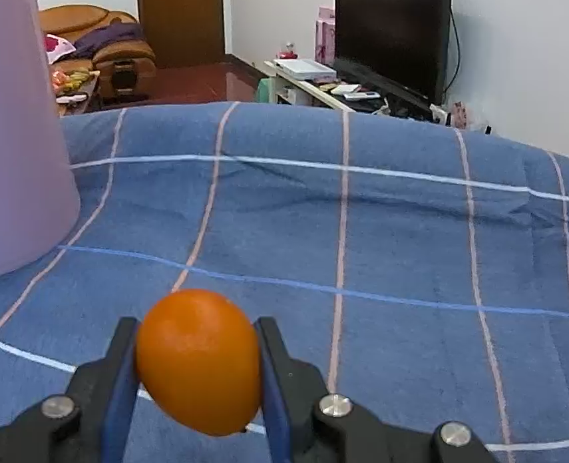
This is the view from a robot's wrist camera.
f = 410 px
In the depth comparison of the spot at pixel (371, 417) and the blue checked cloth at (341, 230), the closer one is the spot at pixel (371, 417).
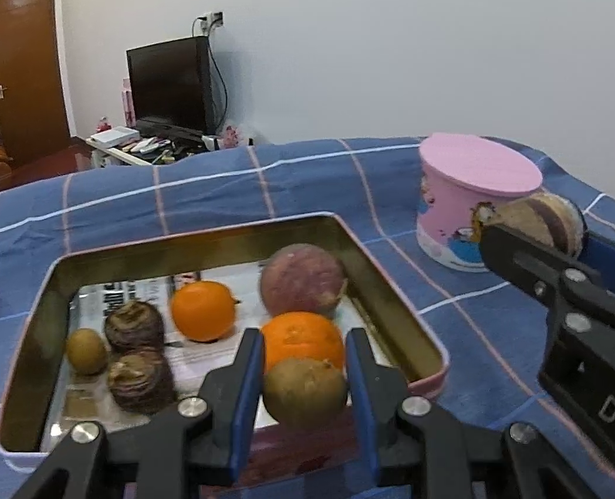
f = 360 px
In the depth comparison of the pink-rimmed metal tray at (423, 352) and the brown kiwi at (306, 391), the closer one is the brown kiwi.
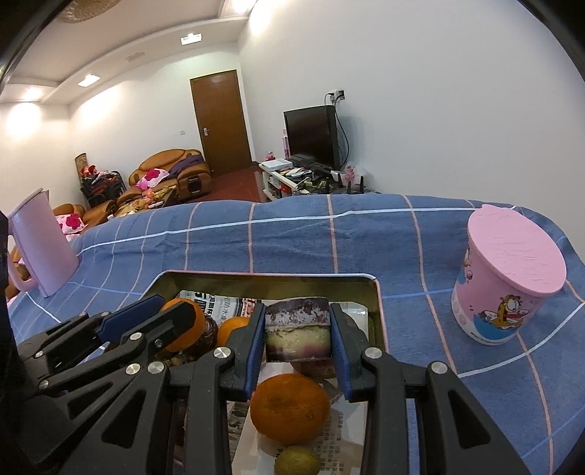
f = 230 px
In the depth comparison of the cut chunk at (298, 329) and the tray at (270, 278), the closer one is the cut chunk.
